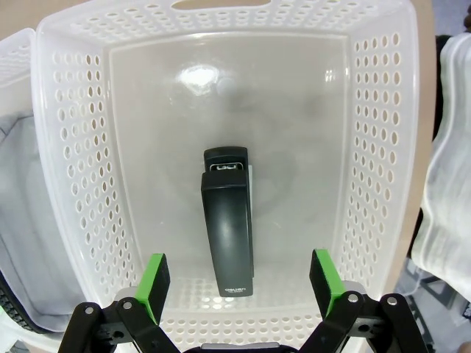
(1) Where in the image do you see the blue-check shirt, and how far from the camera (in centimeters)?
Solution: no blue-check shirt in this image
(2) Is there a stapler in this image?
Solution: yep
